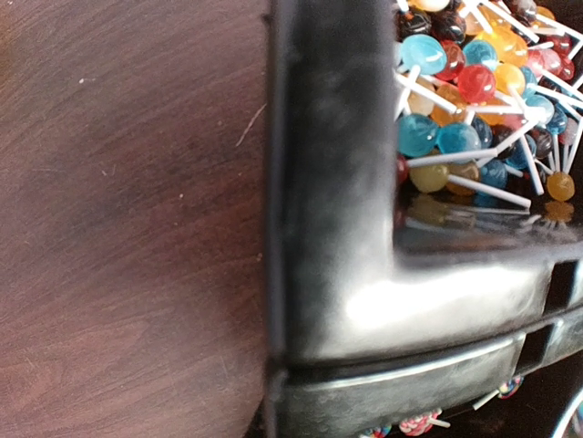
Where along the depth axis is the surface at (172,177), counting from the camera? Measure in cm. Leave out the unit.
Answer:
14.2
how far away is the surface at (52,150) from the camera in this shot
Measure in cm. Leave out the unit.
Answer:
12.8
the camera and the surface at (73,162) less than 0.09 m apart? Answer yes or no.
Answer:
No
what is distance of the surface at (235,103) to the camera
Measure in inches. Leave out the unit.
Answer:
5.6
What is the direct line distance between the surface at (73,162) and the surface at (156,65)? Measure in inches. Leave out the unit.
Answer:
2.7
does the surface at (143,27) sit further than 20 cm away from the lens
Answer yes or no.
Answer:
No
